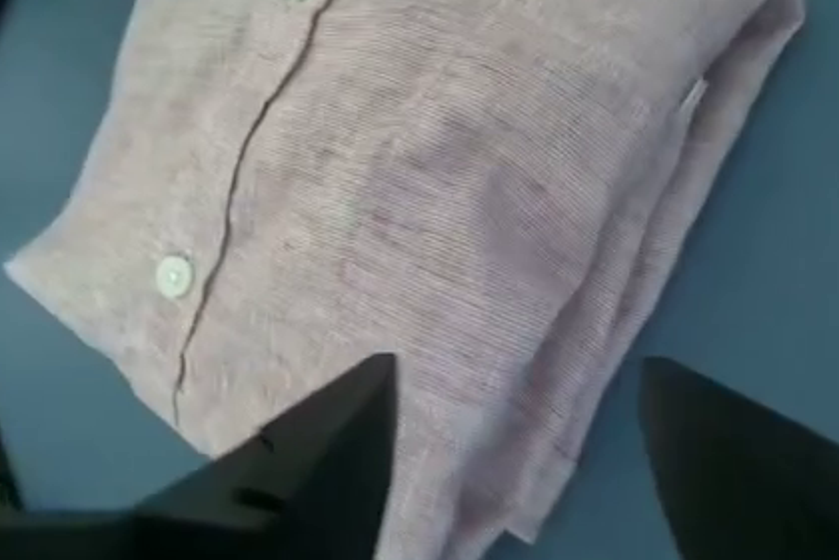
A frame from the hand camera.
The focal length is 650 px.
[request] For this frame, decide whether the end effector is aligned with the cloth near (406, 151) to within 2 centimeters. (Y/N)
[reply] N.
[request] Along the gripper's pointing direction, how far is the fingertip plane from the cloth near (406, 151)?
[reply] 73 millimeters.
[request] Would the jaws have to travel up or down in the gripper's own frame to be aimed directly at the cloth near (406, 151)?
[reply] Up.
